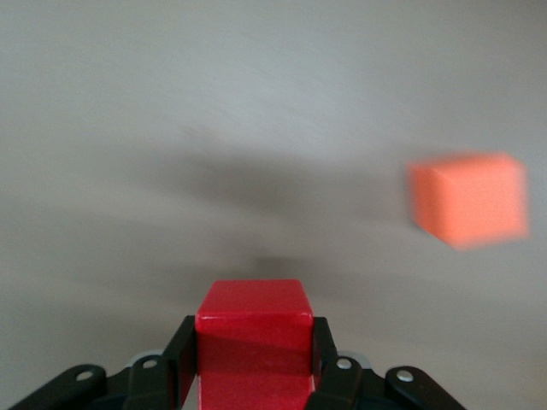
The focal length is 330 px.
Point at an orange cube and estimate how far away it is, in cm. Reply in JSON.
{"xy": [468, 198], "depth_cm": 21.2}
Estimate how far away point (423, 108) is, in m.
0.24
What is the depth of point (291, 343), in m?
0.14
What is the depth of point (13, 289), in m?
0.27
